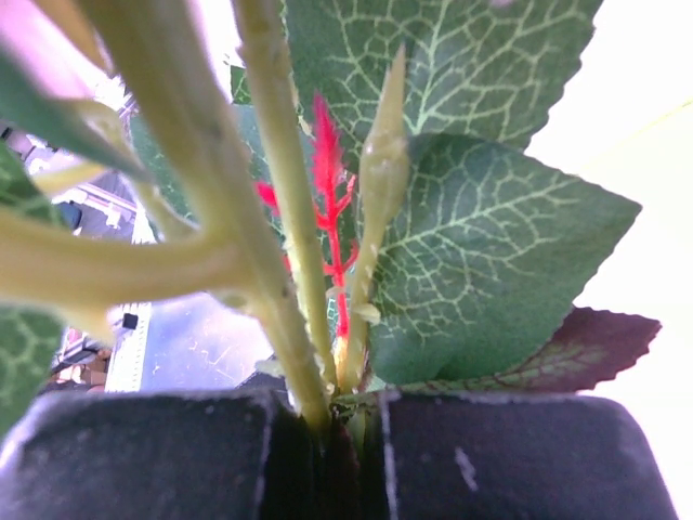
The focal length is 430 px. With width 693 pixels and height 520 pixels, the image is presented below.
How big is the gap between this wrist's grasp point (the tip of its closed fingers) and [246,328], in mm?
473

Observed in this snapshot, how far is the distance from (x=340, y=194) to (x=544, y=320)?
0.051m

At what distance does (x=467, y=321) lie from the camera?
0.303 ft

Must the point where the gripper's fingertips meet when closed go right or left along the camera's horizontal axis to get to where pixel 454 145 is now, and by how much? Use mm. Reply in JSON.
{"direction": "right", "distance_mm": 25}

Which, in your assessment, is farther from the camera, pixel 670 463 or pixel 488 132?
pixel 670 463

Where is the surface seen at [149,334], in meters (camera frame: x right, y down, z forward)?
(-0.345, 0.128, 0.747)

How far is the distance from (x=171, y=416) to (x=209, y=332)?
0.646m

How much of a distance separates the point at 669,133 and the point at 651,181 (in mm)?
44

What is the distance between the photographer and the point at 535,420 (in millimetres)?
32

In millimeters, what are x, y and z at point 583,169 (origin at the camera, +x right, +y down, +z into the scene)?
(218, -84, 385)

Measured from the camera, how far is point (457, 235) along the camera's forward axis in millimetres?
89

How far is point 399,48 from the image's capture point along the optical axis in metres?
0.085

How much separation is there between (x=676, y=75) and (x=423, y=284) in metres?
0.416

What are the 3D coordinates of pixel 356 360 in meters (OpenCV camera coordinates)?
(0.003, 0.022, 0.094)

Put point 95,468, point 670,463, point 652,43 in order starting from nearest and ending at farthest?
point 95,468 → point 670,463 → point 652,43

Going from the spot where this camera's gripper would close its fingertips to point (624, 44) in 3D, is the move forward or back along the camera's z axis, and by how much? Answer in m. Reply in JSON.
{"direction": "forward", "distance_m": 0.252}

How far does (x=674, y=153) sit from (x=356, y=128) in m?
0.373

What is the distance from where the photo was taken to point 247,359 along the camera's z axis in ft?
1.871

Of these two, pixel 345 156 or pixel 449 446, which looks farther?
pixel 345 156

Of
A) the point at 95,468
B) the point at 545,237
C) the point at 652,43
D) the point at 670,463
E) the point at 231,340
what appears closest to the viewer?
the point at 95,468

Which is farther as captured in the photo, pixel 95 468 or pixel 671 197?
pixel 671 197

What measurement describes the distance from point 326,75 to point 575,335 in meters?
0.079

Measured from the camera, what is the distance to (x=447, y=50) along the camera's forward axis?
8.3cm

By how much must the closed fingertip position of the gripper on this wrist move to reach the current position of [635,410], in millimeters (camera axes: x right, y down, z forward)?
(212, 90, 154)

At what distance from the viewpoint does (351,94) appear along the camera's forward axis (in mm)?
88

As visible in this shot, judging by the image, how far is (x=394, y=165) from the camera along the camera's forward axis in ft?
0.296

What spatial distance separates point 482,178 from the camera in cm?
8.6
